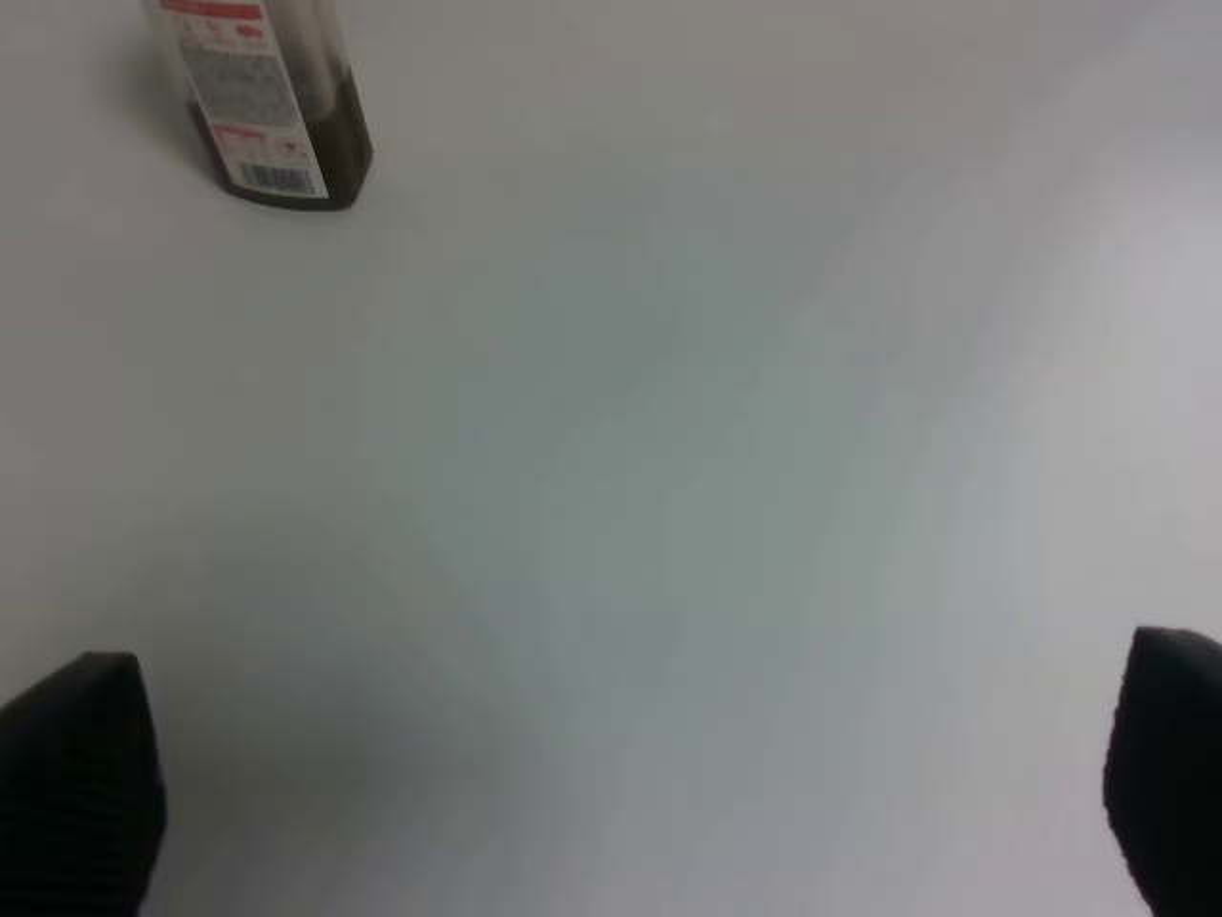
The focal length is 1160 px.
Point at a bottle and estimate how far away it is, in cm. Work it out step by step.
Pixel: (260, 71)
Edge pixels: (191, 119), (352, 74)
Apparent span = sqrt((352 - 191)^2 + (119 - 74)^2) = 167 px
True span: about 6.2 cm
Distance = focal length * true span / apparent span = 1160 * 6.2 / 167 = 43.1 cm
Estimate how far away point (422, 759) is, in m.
0.348
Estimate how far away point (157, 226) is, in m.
0.460
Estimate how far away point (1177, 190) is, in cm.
48.5
